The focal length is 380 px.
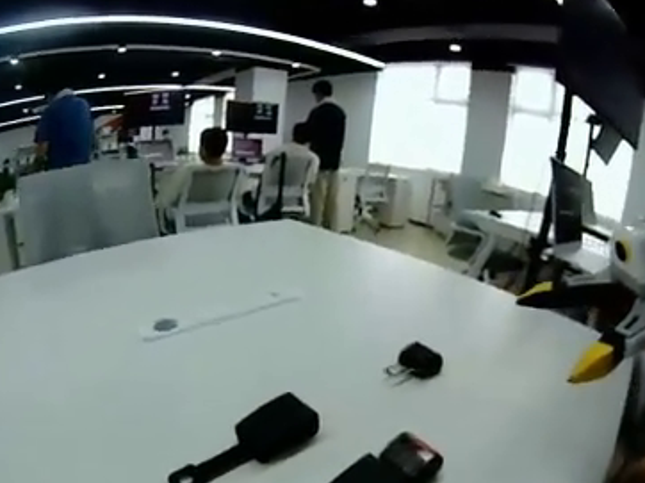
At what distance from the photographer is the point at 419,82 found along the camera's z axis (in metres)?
4.600

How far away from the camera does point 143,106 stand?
314.2 centimetres

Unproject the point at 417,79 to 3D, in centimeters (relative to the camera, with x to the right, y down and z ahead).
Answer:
(123.8, -221.5, 461.7)

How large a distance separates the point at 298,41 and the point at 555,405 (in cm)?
497.5

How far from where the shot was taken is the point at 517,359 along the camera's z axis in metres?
0.511

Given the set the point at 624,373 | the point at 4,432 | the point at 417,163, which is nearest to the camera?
the point at 4,432

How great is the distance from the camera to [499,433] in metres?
0.348

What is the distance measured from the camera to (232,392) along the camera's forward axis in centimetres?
39.7

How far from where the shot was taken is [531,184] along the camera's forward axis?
3.625m

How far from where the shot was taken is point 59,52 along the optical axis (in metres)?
3.572

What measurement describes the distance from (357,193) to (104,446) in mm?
3739

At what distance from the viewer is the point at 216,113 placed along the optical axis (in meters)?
5.658

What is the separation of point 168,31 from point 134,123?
188.9 centimetres

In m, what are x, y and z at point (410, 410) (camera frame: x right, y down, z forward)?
(0.102, 0.188, 0.386)

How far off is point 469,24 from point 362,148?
2399 millimetres

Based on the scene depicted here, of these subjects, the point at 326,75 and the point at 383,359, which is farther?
the point at 326,75

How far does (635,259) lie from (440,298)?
1.521ft

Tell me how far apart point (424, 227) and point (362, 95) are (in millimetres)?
2260

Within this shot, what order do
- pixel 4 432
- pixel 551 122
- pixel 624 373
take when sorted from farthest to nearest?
pixel 551 122, pixel 624 373, pixel 4 432

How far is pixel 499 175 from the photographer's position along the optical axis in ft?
12.780

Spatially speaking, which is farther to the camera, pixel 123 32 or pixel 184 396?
pixel 123 32

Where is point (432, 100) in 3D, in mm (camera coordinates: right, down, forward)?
(1371, -1856, 4482)

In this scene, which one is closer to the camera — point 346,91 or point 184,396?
point 184,396
